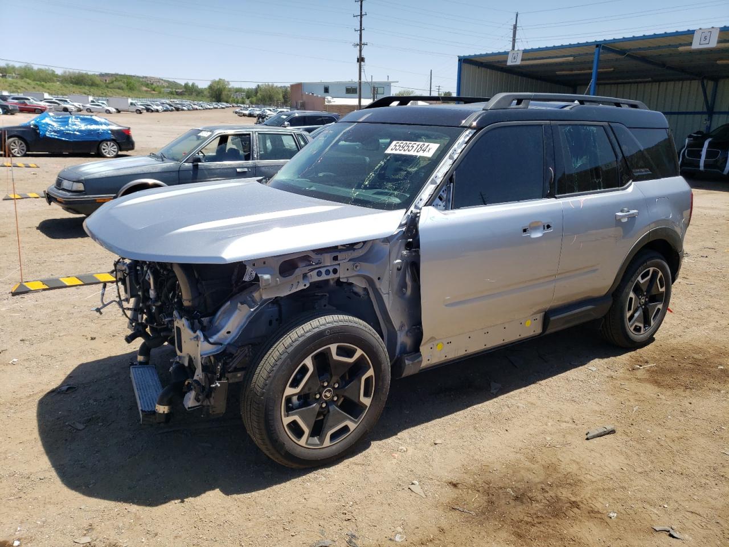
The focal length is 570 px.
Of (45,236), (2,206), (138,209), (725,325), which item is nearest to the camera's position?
(138,209)

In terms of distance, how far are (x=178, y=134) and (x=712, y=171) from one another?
86.5 ft

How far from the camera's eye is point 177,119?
53.6m

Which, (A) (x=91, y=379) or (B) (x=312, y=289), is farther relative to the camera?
(A) (x=91, y=379)

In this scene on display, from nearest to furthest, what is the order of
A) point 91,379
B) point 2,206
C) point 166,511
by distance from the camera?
point 166,511 < point 91,379 < point 2,206

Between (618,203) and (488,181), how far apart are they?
1.35 metres

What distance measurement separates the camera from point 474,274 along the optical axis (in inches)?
141

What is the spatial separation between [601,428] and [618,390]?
709mm

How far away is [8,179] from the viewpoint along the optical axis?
14.4 m

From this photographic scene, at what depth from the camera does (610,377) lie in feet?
15.1

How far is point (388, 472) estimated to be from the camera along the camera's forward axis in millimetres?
3309

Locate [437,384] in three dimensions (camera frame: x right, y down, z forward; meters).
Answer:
(0.57, 0.86, 4.41)

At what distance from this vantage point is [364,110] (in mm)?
4660

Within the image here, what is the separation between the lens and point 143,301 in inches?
144

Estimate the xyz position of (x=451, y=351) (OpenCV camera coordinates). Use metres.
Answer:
(0.58, 0.52, 3.76)

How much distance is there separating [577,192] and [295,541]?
3076 mm

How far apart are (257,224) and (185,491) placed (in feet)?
4.94

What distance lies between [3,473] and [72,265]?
15.0 feet

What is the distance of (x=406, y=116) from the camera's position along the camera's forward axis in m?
4.09

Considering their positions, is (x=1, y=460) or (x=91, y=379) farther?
(x=91, y=379)

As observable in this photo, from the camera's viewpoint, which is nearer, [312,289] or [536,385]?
[312,289]

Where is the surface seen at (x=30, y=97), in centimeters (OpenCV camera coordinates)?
(-3691, -1948, 6262)

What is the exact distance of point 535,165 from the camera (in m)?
4.00
